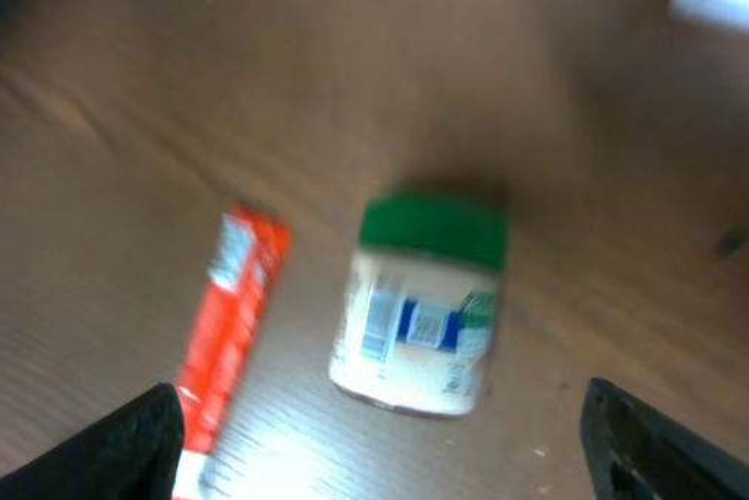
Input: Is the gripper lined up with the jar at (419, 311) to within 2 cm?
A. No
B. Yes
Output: A
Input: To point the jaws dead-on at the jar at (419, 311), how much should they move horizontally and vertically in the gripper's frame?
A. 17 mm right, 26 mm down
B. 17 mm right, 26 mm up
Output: A
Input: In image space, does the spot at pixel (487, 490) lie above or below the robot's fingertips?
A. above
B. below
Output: B
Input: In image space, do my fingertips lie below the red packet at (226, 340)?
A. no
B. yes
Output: B
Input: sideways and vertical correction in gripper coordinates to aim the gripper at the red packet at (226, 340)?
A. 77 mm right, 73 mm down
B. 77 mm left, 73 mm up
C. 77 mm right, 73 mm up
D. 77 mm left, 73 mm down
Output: D
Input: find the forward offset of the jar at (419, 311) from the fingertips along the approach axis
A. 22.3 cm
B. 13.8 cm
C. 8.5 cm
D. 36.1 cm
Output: C
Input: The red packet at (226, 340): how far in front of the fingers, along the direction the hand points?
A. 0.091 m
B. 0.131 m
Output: B
